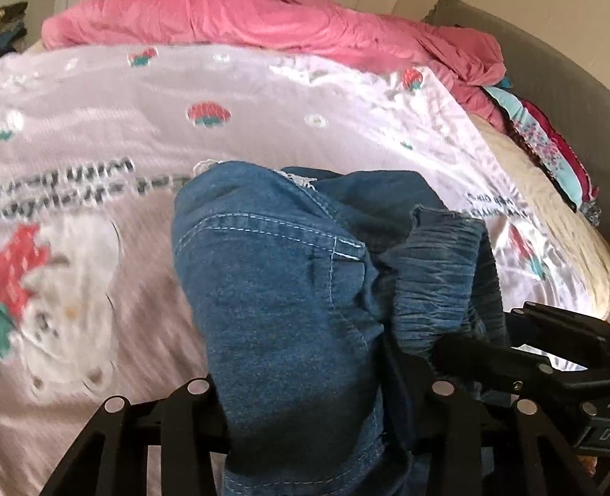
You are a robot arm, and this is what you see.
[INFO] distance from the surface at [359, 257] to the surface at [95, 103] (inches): 16
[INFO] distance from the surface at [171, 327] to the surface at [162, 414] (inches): 4
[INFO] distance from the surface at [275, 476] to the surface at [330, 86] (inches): 23
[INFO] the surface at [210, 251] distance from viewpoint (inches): 4
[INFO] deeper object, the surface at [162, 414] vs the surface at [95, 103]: surface at [95, 103]
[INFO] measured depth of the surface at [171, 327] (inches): 6
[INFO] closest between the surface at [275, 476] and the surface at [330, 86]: surface at [275, 476]
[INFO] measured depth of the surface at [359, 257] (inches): 5
